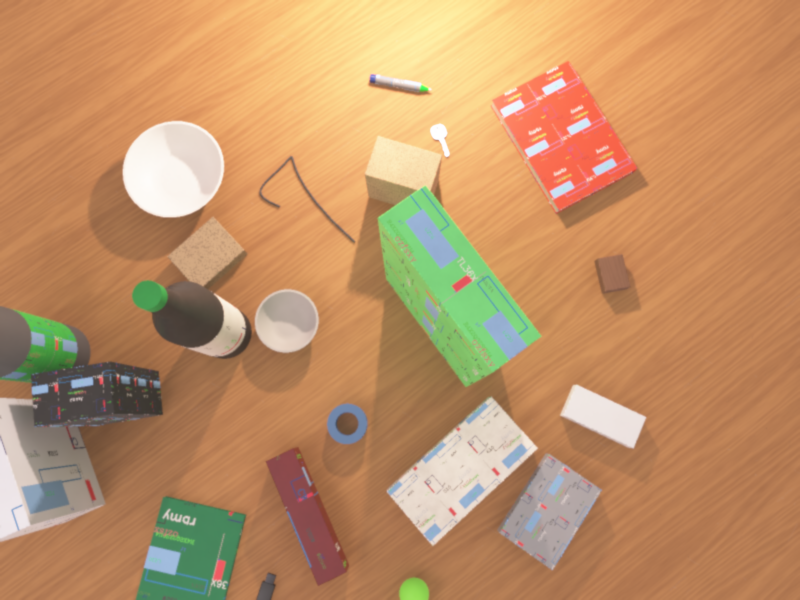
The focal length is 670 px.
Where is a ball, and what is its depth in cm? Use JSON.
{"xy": [414, 590], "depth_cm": 87.3}
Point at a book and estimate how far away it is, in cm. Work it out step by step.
Position in the image: (562, 137)
Edges: (529, 81), (596, 191)
Span in pixels = √((596 - 529)² + (191 - 81)²) = 129 px
Physical span ≈ 19.8 cm
Depth = focal length · physical span / span in pixels = 670 · 19.8 / 129 = 102.8 cm
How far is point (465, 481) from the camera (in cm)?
89.5
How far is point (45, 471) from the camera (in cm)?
82.0
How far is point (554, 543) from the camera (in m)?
0.895
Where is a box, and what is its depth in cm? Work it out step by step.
Position in the image: (603, 416)
Edges: (567, 399), (639, 433)
Span in pixels = √((639 - 567)² + (433 - 399)²) = 80 px
Physical span ≈ 10.7 cm
Depth = focal length · physical span / span in pixels = 670 · 10.7 / 80 = 89.6 cm
